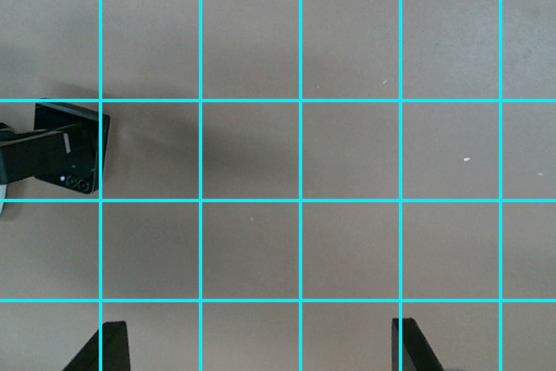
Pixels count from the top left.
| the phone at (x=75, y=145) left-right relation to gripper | left |
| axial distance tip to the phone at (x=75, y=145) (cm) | 27.9 |
